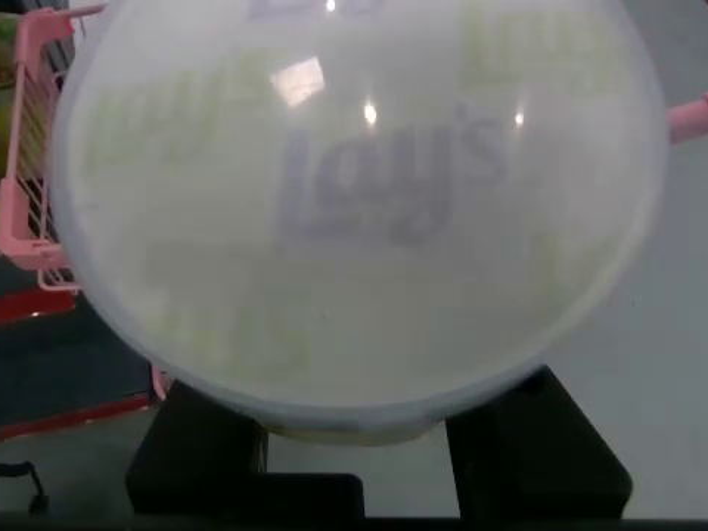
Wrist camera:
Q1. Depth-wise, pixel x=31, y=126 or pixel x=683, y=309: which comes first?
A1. pixel x=31, y=126

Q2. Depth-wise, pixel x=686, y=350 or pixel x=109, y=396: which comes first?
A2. pixel x=109, y=396

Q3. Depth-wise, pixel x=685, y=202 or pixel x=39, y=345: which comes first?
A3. pixel x=39, y=345

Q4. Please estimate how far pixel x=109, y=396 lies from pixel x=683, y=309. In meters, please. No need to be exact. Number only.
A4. 1.3

